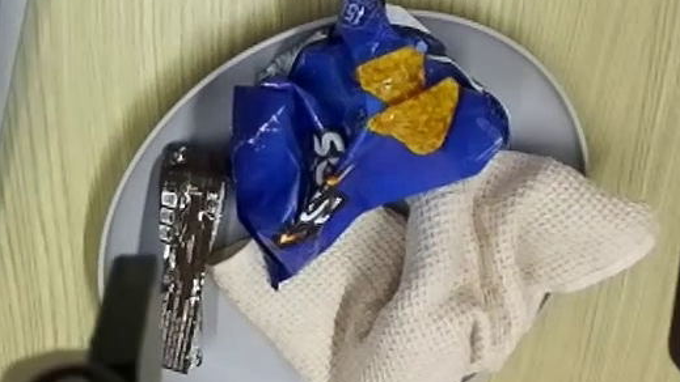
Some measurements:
Along the camera's viewing axis, the crumpled beige cloth at [439, 296] is 18.4 in out.
The z-distance from the camera to the blue chip bag at [366, 139] is 15.9 in.
A string stretched from the shiny dark-brown wrapper at [185, 268] to pixel [143, 131] would measure 2.7 in.
The camera is separated from the shiny dark-brown wrapper at [185, 268] by 17.9 in.
Looking through the camera, pixel [24, 271] is about 18.2 in away.
